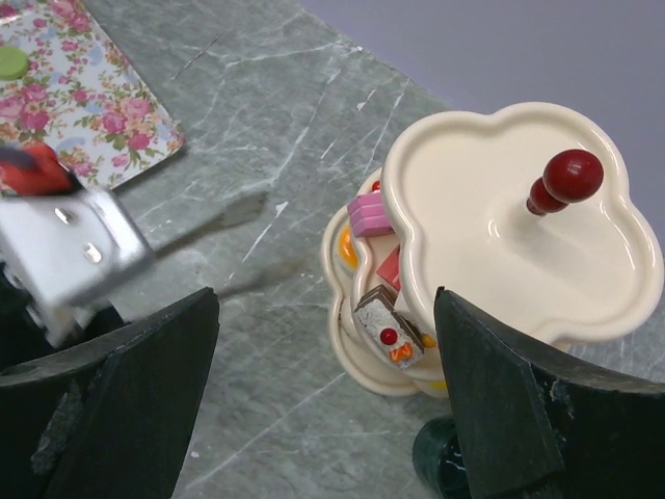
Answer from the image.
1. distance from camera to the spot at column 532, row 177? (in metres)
0.297
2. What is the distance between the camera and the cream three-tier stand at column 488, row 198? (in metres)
0.294
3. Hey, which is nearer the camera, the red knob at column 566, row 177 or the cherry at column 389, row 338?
red knob
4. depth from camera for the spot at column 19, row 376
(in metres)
0.070
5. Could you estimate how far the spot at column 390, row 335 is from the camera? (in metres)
0.324
